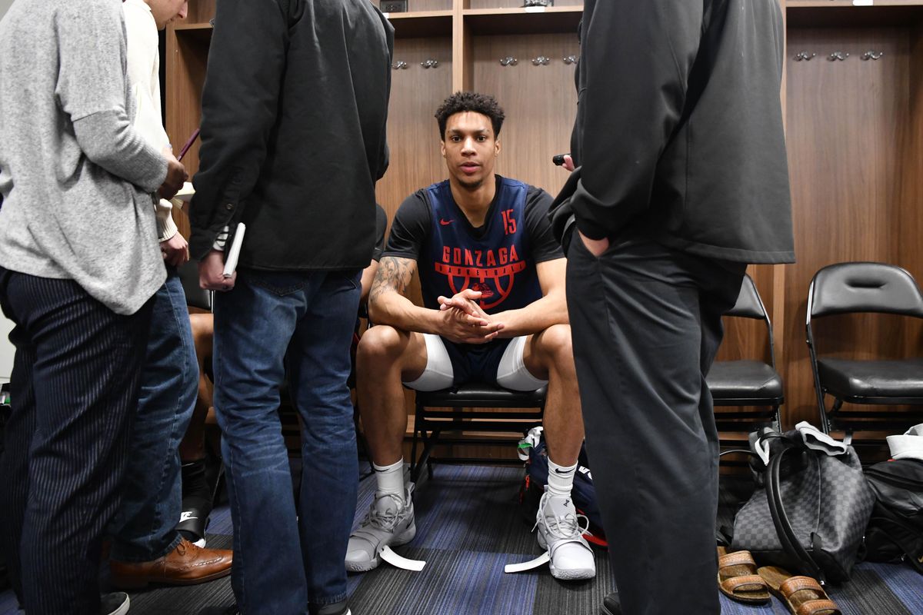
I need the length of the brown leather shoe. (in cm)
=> 29 centimeters.
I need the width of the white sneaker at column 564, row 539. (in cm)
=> 12 centimeters.
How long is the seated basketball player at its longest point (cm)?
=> 141 centimeters.
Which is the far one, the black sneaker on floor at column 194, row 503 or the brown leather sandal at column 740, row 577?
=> The black sneaker on floor.
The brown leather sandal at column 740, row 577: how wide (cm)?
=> 10 centimeters.
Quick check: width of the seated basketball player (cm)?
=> 57 centimeters.
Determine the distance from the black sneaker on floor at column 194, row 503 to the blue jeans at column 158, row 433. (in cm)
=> 58 centimeters.
